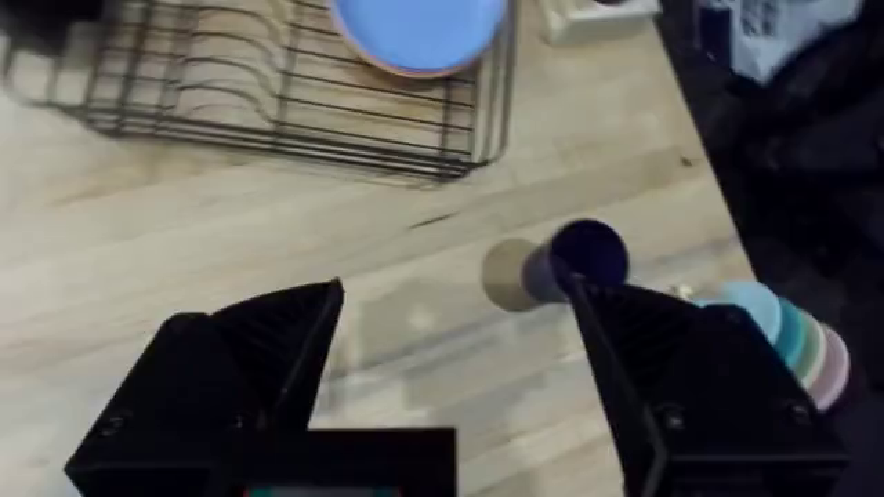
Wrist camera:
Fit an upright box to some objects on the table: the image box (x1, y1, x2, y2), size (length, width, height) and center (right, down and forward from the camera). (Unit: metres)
dark blue cup: [522, 220, 628, 302]; [0.081, 0.064, 0.107]; [0.115, 0.015, 0.479] m

